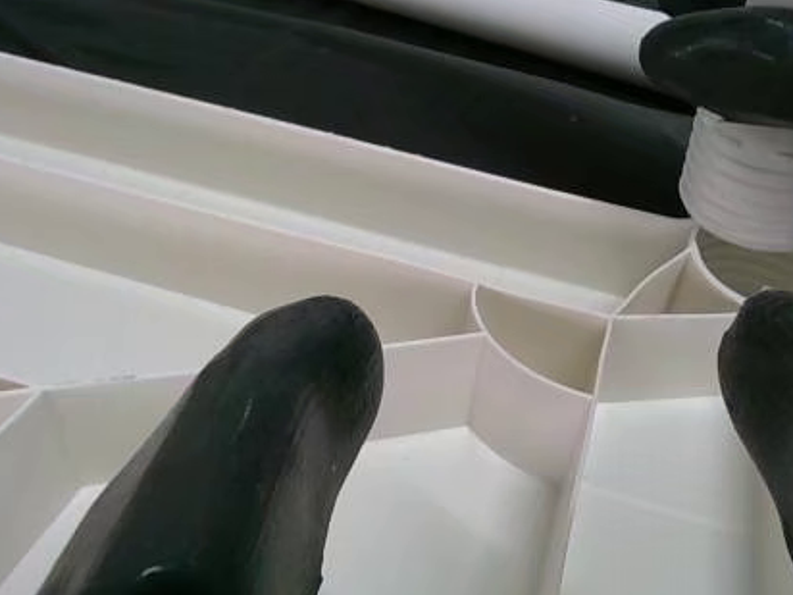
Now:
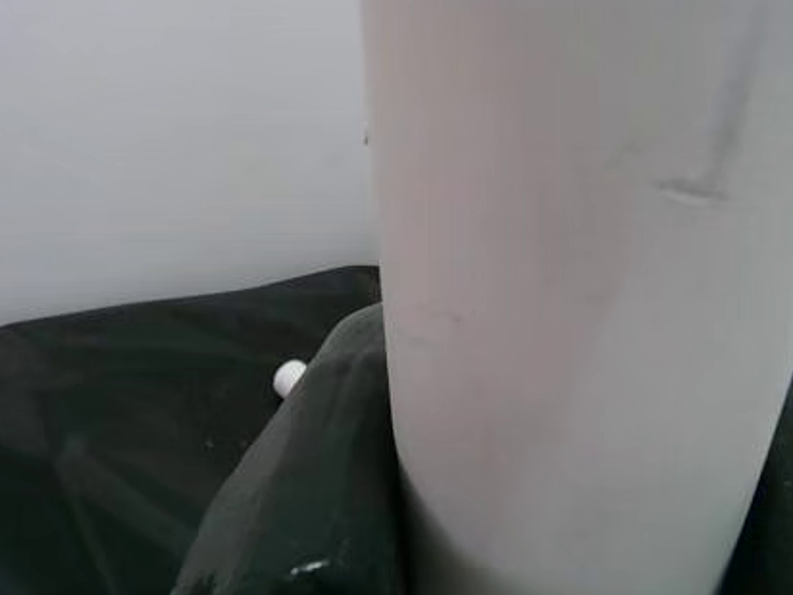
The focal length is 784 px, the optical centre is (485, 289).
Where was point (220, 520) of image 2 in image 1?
on the gripper
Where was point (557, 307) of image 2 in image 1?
out of view
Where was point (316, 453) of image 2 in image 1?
on the gripper
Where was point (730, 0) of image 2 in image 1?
out of view
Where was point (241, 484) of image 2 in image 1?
on the gripper
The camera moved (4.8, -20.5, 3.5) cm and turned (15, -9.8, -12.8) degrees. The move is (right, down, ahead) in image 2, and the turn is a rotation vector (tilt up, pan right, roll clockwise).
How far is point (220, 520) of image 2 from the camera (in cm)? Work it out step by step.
In image 1: it moves with the camera, so can't triangulate
Depth ≈ 5.9 cm
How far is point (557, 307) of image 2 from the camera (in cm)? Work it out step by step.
In image 1: out of view, so can't triangulate
Depth ≈ 5.3 cm
